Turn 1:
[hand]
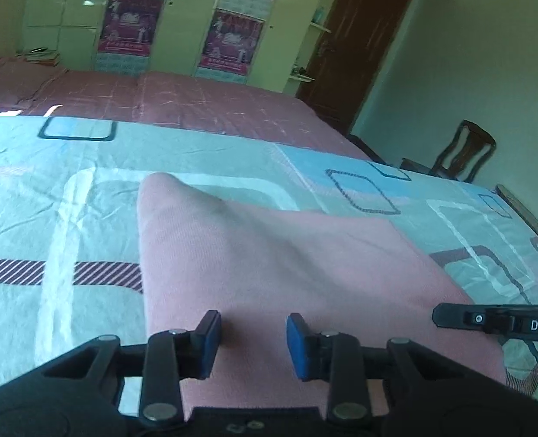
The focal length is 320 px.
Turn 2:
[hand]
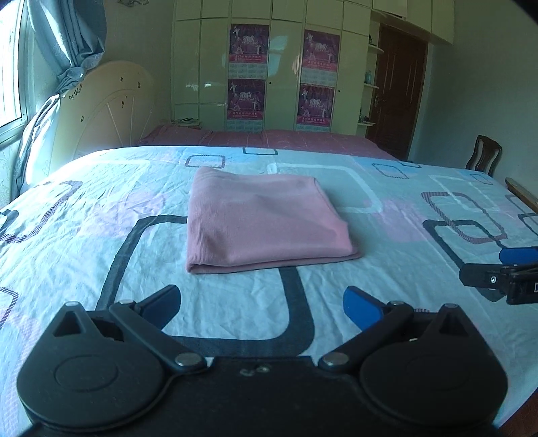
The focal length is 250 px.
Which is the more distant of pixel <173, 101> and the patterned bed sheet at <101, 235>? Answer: pixel <173, 101>
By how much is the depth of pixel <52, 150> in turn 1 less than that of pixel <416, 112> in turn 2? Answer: 2.625 m
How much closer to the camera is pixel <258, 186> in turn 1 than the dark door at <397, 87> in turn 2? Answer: 2.322 m
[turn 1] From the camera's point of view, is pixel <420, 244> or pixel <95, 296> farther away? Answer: pixel <420, 244>
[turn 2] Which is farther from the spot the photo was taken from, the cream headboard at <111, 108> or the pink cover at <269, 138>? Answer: the pink cover
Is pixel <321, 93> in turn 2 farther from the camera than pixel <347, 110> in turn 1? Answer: no
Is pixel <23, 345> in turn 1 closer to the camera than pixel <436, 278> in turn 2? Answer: yes
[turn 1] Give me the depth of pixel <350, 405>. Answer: around 0.059 m
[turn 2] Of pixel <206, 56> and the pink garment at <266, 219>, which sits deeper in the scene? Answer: pixel <206, 56>
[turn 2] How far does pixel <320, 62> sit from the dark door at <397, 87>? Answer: around 1.374 m
